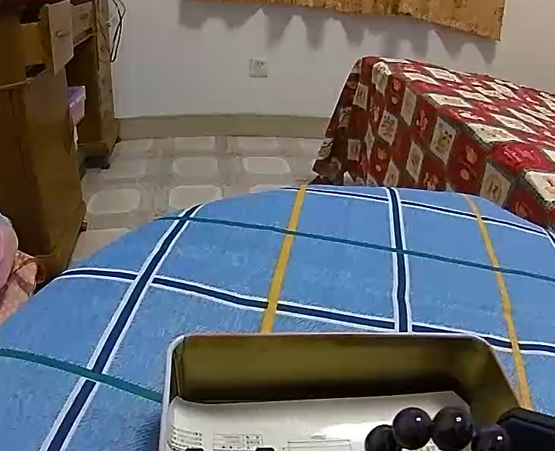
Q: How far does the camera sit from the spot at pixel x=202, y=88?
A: 2.13 m
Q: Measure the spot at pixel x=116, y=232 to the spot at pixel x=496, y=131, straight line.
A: 1.15 m
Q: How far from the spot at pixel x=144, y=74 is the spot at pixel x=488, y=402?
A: 2.13 m
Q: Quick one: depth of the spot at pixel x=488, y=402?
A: 0.19 m
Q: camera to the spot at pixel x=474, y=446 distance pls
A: 0.12 m
